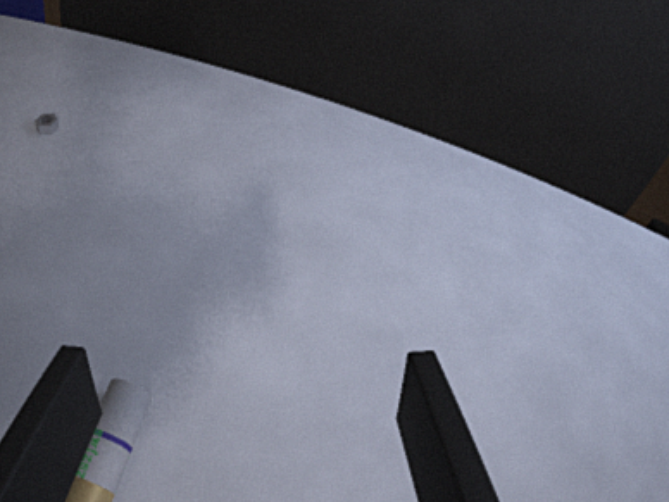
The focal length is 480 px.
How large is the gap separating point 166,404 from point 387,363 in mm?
118

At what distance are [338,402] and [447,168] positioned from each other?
23.1cm

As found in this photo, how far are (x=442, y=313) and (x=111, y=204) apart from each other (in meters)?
0.217

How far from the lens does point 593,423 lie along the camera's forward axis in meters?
0.260

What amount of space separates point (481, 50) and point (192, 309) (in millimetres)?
444

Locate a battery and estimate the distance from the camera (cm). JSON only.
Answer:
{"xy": [106, 458], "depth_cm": 16.8}

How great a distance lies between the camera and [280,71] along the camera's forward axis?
586 millimetres

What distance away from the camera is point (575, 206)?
16.04 inches

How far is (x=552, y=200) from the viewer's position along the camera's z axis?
1.319 ft

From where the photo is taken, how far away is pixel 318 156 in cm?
35.8

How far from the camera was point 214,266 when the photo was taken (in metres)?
0.269

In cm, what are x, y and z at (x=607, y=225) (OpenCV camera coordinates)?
(25.9, -2.0, 40.3)

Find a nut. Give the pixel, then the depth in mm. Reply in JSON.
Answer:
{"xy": [47, 123], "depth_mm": 308}

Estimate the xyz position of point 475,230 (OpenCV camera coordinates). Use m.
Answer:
(0.105, -0.014, 0.347)

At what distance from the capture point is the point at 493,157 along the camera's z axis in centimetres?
60.4

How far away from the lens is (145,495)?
18.0 centimetres
